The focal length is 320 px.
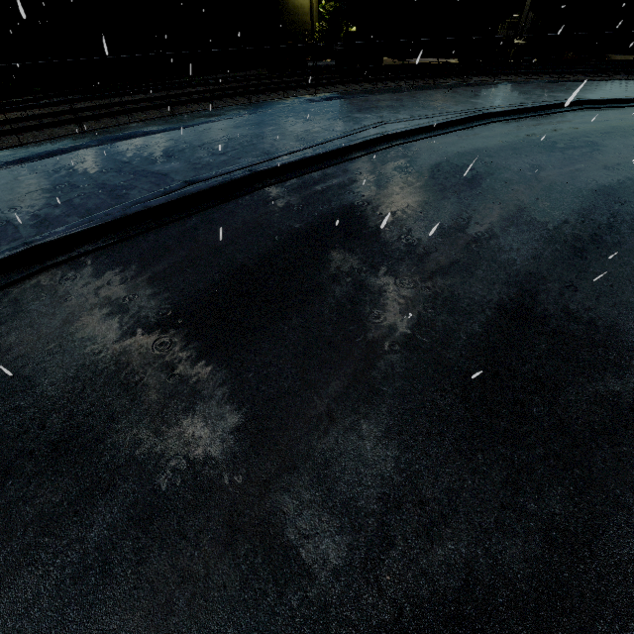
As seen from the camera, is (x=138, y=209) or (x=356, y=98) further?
(x=356, y=98)

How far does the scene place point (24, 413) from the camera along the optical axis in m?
3.37

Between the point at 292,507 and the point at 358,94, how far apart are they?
2020 cm

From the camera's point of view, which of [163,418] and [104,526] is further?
[163,418]

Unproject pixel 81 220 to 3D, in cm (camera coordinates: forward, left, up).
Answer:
(611, 453, 186)

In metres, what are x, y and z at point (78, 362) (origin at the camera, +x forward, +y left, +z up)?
(3.88, 2.92, -0.55)

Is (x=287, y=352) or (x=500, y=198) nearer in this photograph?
(x=287, y=352)

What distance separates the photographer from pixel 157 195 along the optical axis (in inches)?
273

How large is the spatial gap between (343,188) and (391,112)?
7.67 m

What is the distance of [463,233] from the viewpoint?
601 cm

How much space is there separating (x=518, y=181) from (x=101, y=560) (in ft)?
32.9

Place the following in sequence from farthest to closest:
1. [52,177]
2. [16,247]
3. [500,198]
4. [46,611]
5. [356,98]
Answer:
[356,98] > [52,177] > [500,198] > [16,247] > [46,611]

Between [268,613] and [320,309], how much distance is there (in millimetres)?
3179

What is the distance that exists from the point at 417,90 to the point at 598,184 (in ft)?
46.4

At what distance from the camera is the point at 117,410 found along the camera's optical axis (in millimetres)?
3377

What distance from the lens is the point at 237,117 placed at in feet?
44.5

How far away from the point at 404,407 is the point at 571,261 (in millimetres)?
4245

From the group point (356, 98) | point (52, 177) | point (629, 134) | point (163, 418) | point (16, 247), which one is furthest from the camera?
point (356, 98)

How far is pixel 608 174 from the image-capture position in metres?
8.05

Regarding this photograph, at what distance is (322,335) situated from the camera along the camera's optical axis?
4125 mm

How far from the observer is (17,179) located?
7930mm

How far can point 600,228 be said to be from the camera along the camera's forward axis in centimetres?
604

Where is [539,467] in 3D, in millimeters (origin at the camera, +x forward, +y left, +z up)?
(2861, -2007, -1355)
